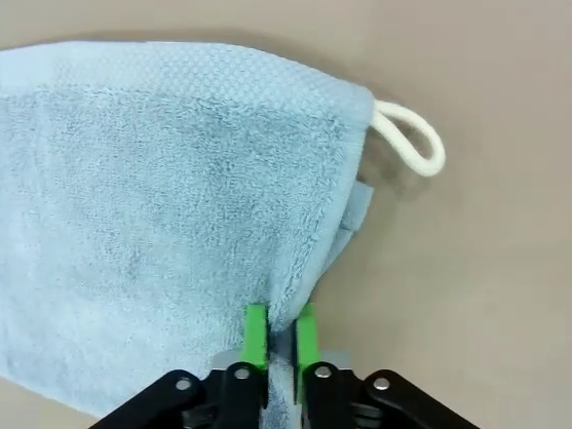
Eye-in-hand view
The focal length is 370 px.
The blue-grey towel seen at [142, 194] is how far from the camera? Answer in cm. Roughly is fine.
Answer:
14
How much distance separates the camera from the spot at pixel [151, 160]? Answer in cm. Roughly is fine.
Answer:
13
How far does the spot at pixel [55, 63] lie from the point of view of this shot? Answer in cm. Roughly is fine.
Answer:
12
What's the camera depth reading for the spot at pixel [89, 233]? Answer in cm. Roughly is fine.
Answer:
14
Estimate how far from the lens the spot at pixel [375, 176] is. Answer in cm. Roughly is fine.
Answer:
13
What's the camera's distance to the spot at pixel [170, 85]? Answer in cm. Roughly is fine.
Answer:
12
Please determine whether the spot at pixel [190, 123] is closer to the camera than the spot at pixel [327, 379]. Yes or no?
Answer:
no
